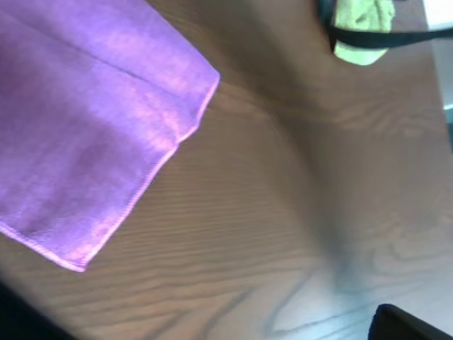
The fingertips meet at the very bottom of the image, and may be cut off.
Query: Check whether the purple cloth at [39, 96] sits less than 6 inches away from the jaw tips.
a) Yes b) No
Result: b)
